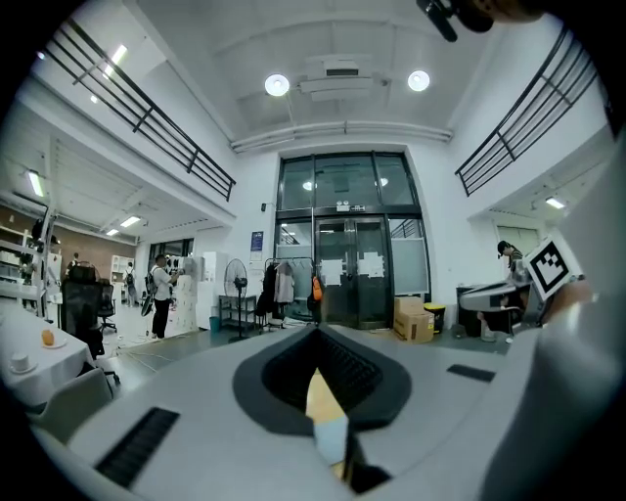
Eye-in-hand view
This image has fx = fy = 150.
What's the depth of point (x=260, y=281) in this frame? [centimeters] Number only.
298.8
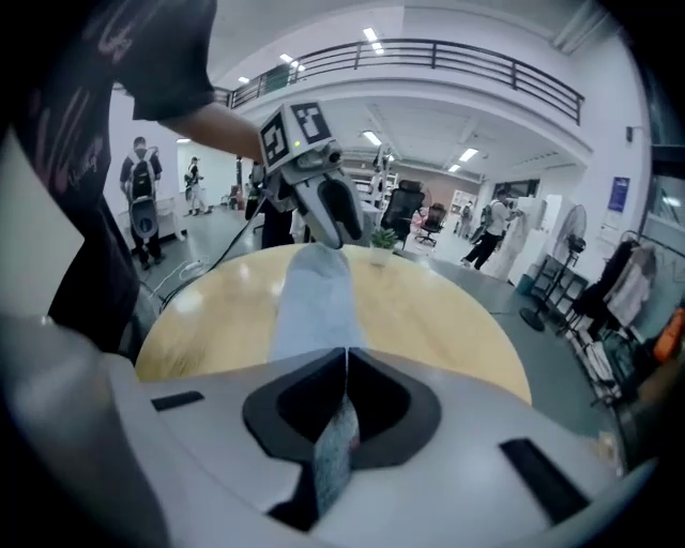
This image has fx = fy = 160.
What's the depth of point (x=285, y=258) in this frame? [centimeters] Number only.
37.5
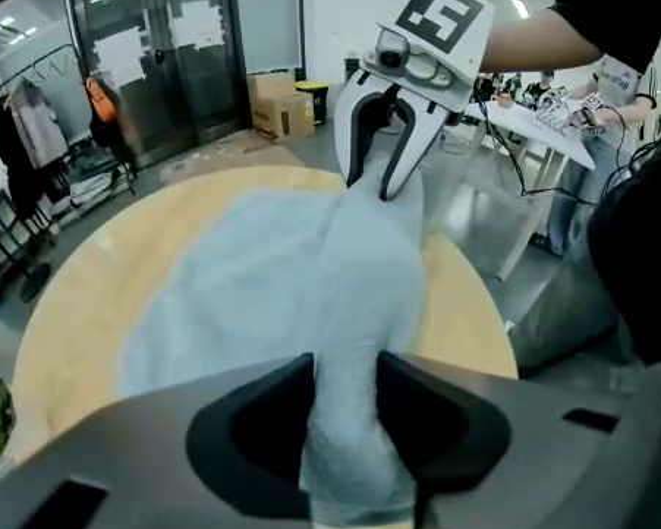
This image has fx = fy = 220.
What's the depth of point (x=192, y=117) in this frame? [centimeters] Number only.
203.9
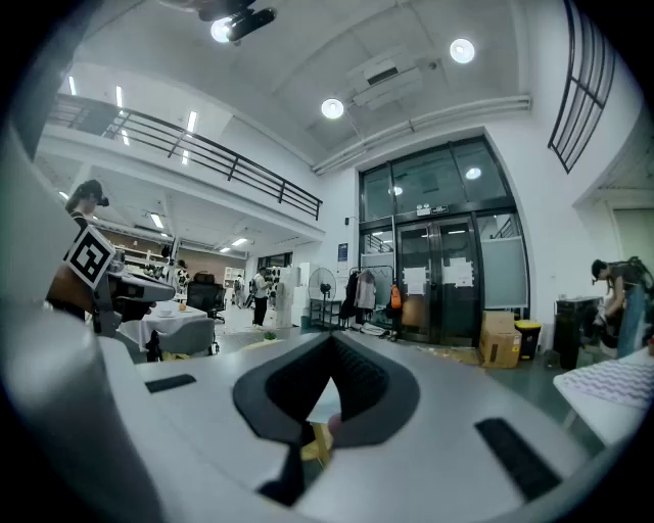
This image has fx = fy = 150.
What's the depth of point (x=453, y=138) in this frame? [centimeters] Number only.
256.1
